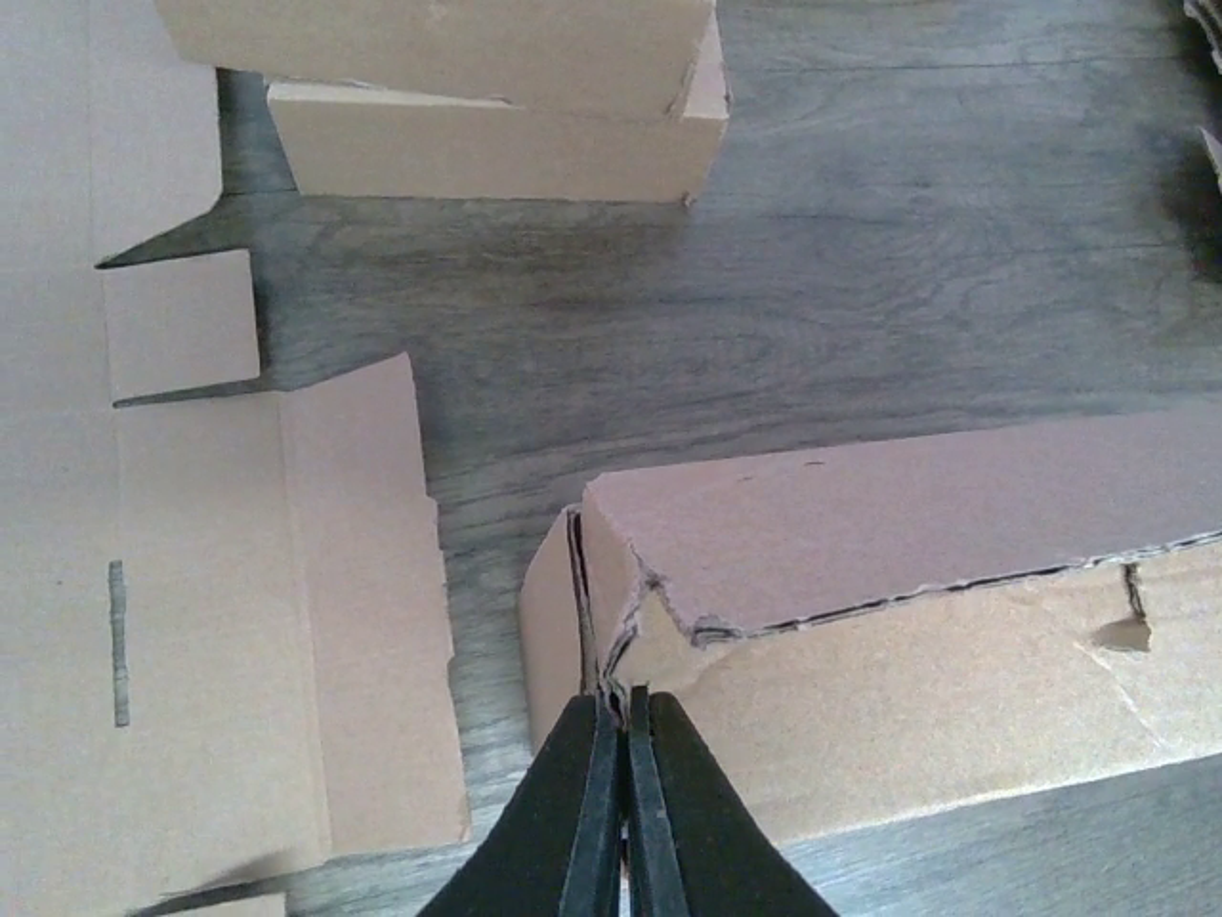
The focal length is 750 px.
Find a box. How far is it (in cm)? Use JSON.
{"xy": [354, 142], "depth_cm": 29.9}
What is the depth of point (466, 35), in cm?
25.3
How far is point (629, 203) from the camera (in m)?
0.359
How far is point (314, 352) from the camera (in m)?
0.313
